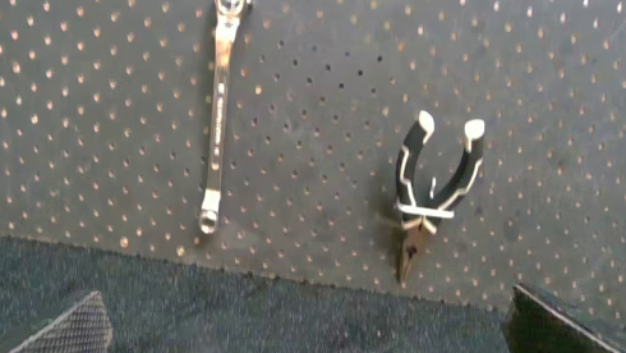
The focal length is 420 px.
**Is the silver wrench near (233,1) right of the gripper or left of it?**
Left.

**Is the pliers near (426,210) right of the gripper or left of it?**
Right.

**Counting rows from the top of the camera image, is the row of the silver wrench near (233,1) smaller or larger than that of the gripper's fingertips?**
Smaller.

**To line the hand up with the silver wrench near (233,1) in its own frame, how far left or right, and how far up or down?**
Left: 6.0 cm / up: 4.4 cm.

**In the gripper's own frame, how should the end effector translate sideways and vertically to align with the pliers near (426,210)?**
Right: 8.6 cm / down: 10.2 cm.

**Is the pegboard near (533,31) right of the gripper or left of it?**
Right.

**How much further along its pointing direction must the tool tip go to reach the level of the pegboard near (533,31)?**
About 26.3 cm.

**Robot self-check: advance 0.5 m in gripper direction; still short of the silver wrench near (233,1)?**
Nope.

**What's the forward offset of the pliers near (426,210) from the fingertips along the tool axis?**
About 20.3 cm.

